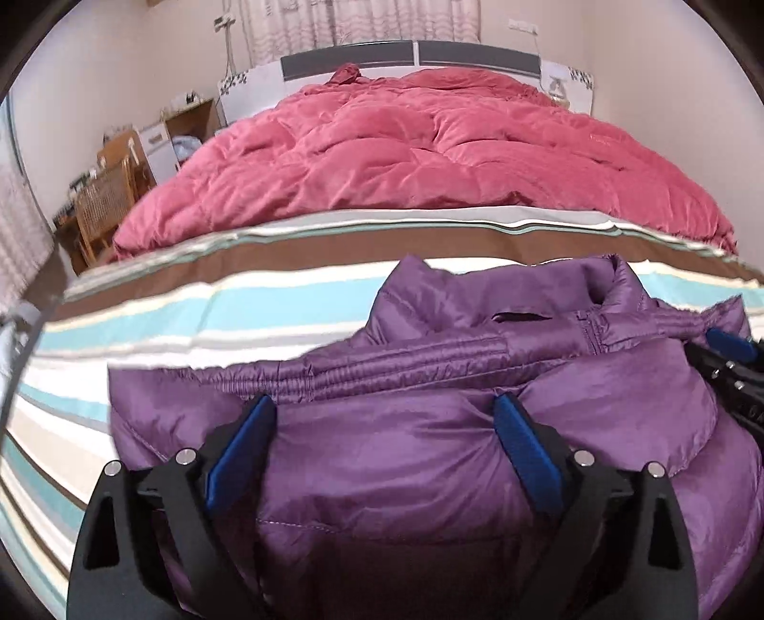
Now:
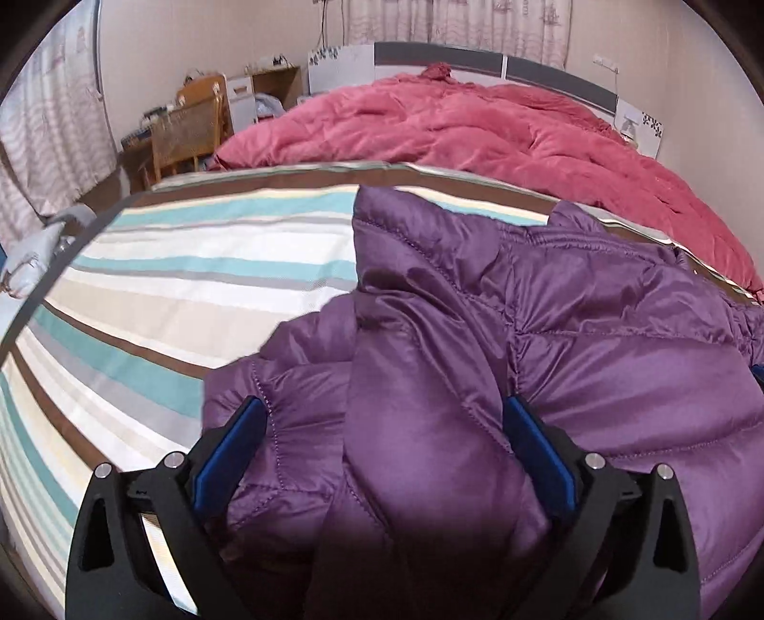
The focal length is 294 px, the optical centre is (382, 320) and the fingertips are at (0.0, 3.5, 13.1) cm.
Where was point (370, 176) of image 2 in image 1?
[212, 264]
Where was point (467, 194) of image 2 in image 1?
[305, 262]
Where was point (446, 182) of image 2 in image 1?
[286, 247]
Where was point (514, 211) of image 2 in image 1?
[361, 271]
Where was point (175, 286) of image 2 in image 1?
[78, 432]
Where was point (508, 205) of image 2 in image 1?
[356, 263]
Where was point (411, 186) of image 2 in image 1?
[243, 272]
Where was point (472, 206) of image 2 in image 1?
[302, 283]
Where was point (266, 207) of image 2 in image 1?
[128, 328]
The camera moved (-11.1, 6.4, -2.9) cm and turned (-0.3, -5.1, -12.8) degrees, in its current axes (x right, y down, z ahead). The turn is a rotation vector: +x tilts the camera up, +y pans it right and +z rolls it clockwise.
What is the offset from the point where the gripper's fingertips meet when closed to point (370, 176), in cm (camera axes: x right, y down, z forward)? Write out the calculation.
In image 1: (212, 264)
Lens distortion: too large to triangulate
Depth ≈ 27.9 cm
Right of the camera ≈ -1.2 cm
Down from the camera ≈ -14.9 cm
Offset = (right, down, depth) - fingertips = (-1.2, -14.9, 27.9) - (0.0, 3.5, 13.1) = (-1.2, -18.4, 14.8) cm
Is that point where the fingertips would close? no
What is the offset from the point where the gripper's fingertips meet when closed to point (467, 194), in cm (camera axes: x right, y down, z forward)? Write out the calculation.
In image 1: (305, 262)
Lens distortion: too large to triangulate
Depth ≈ 26.0 cm
Right of the camera ≈ 8.3 cm
Down from the camera ≈ -12.3 cm
Offset = (right, down, depth) - fingertips = (8.3, -12.3, 26.0) - (0.0, 3.5, 13.1) = (8.3, -15.8, 12.9) cm
Is that point where the fingertips would close? no
